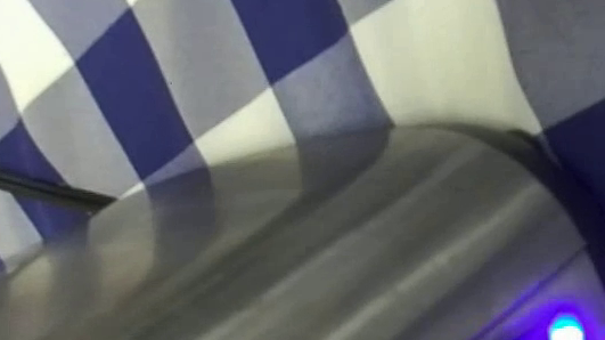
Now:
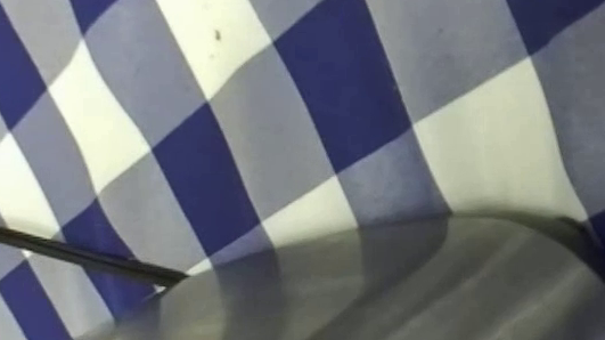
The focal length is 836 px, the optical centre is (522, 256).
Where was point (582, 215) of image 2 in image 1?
[536, 126]
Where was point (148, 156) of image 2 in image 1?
[72, 70]
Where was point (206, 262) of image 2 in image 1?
[139, 186]
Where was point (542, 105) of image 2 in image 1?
[490, 2]
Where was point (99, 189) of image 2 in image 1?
[22, 108]
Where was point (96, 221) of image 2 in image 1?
[22, 144]
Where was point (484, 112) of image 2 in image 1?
[428, 12]
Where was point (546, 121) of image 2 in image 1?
[495, 21]
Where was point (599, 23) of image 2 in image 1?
out of view
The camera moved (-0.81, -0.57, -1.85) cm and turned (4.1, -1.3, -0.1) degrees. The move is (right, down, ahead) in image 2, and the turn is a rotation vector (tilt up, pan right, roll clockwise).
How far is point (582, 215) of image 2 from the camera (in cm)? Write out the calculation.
Same point in image 1: (536, 126)
Lens distortion: small
Corrected for the turn = (536, 126) rotated by (-4.1, 1.3, 0.1) degrees = (555, 187)
Disparity in y = 187 - 215 = -28 px
Pixels from centre = 187 - 256 = -69 px
Depth = (focal length × move down - pixels from centre × move ahead) / disparity = (836 × (-0.57) - (-69) × (-1.85)) / (-28) = (-476.52 - 127.65) / (-28) = -604.17 / (-28) = 21.6 cm
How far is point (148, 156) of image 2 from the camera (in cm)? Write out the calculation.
Same point in image 1: (72, 70)
Lens distortion: small
Corrected for the turn = (72, 70) rotated by (-4.1, 1.3, 0.1) degrees = (102, 133)
Disparity in x = 102 - 148 = -46 px
Pixels from centre = 102 - 522 = -420 px
Depth = (focal length × move right - pixels from centre × move ahead) / disparity = (836 × (-0.81) - (-420) × (-1.85)) / (-46) = (-677.16 - 777) / (-46) = -1454.16 / (-46) = 31.6 cm
